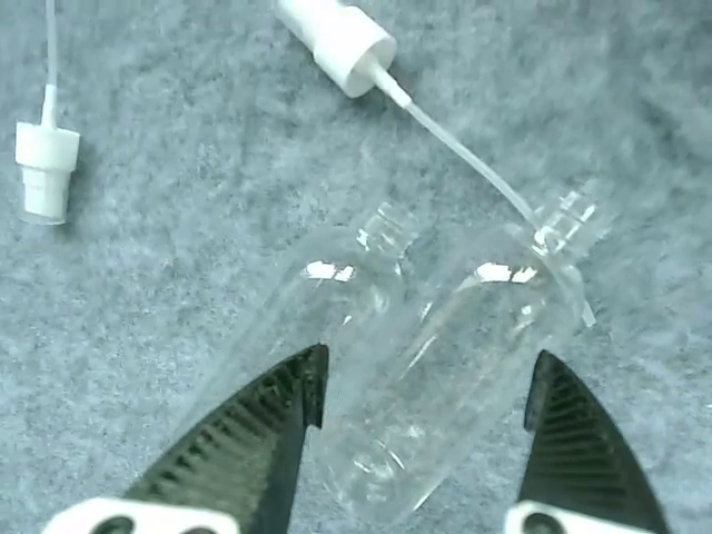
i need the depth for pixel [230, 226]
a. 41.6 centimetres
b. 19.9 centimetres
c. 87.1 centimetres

b

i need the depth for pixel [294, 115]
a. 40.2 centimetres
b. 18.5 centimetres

b

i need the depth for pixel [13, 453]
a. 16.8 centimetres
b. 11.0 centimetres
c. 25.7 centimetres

c

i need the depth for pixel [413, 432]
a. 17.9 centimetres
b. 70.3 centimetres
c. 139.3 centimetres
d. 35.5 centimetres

a

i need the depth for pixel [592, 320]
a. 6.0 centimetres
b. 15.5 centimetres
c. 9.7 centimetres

b

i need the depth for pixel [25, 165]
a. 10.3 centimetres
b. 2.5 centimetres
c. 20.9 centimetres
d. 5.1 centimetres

c

